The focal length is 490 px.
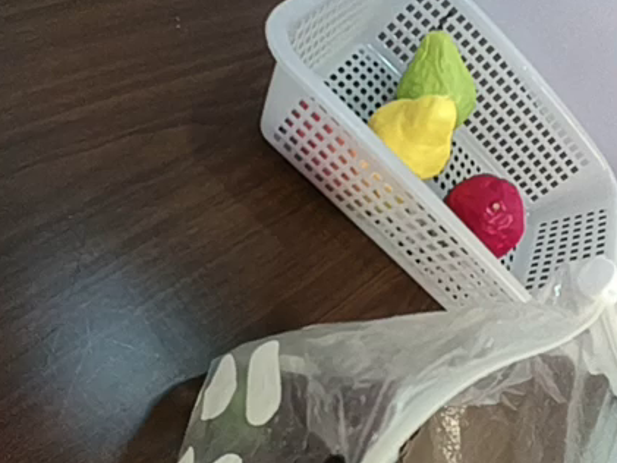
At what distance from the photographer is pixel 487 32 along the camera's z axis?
0.427 metres

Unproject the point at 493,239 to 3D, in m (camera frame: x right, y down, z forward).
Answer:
(0.144, 0.007, 0.366)

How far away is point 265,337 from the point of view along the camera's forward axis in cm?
30.8

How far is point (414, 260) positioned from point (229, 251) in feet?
0.443

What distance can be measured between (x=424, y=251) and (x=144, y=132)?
0.208m

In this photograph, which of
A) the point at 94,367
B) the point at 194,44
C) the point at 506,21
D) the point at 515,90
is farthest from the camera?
the point at 506,21

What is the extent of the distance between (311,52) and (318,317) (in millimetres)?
201

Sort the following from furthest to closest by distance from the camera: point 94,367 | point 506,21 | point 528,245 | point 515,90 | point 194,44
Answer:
point 506,21 > point 528,245 > point 515,90 > point 194,44 > point 94,367

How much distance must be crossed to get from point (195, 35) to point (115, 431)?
0.295m

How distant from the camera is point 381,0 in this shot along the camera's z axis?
0.434 metres

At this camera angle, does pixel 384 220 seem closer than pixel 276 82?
No

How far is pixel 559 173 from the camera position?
1.559ft

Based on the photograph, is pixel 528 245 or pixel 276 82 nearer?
pixel 276 82

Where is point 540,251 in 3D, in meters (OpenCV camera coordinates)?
(0.237, 0.021, 0.467)

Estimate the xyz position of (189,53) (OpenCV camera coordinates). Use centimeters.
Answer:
(-9.4, -13.8, 36.1)

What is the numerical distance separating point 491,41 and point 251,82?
0.237 meters

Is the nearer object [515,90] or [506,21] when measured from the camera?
[515,90]

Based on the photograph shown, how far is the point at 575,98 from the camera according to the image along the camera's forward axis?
65.6cm

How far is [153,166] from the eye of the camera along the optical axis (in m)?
0.311

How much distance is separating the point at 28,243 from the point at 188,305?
0.102 metres

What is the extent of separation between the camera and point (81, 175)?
28.2 cm

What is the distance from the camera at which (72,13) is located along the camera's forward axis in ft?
1.043

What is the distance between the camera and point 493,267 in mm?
282
